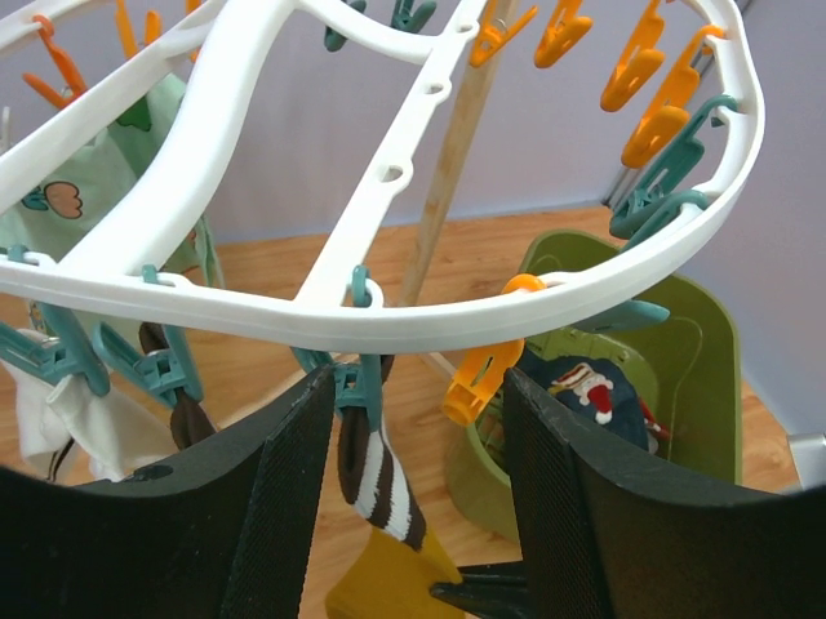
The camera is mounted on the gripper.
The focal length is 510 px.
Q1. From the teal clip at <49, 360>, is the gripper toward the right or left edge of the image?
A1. right

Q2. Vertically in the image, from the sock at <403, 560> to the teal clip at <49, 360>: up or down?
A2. up

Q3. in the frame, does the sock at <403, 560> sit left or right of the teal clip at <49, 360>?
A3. right

